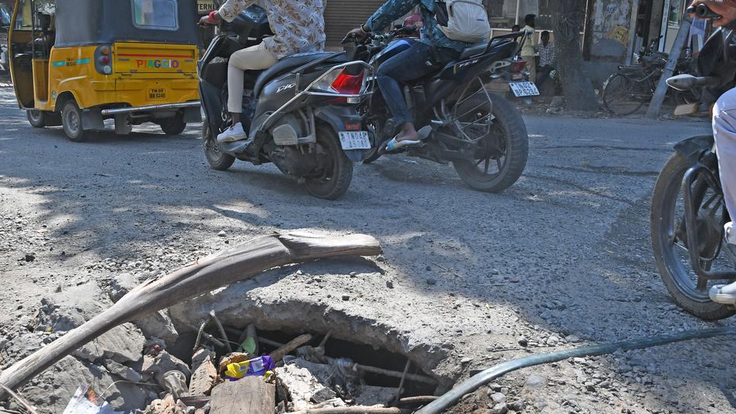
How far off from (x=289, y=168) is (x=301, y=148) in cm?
18

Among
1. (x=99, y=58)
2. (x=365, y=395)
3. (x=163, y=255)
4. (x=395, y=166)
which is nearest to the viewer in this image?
(x=365, y=395)

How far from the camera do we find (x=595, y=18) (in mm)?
16919

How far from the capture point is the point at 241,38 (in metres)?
6.22

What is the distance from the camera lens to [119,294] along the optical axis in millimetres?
3294

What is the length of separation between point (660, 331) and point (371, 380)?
1.17m

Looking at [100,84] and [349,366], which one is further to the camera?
[100,84]

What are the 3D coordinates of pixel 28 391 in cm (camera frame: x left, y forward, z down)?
(120, 264, 65)

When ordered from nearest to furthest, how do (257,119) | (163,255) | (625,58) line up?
(163,255)
(257,119)
(625,58)

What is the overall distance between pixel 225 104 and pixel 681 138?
6.05 metres

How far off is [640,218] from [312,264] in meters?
2.55

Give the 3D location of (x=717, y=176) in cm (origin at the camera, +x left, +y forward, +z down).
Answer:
(-132, 290, -11)

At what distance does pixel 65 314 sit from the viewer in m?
3.04

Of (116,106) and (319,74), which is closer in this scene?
(319,74)

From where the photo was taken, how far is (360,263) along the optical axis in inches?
142

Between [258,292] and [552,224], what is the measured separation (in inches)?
85.0

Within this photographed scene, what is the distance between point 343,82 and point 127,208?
5.45 feet

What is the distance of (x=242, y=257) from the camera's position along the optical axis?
340cm

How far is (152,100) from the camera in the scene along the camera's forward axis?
369 inches

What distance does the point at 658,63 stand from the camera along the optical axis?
1458 centimetres

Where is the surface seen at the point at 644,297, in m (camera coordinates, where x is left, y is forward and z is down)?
(-1.22, 3.36, 0.40)

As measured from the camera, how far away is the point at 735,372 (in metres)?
2.61
